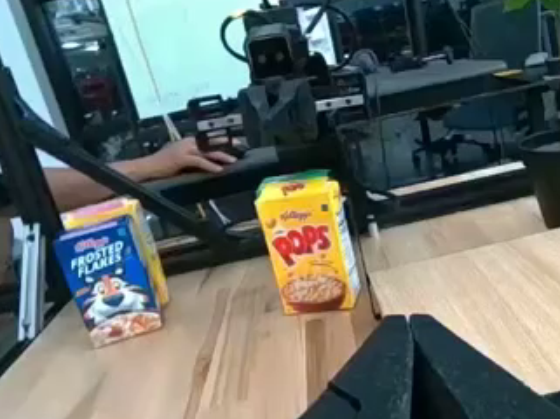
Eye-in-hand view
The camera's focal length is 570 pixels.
Q1. how far and which way, in camera directions (left/right, up/down, forward/back), is the blue cereal box at (107, 250) from the yellow box at (300, 210)?
A1. 200 mm to the left, 38 mm down, 43 mm forward

Q2. Is the gripper opening of 58 mm too narrow to fit around the yellow box at (300, 210)? (Y/N)
A2. Y

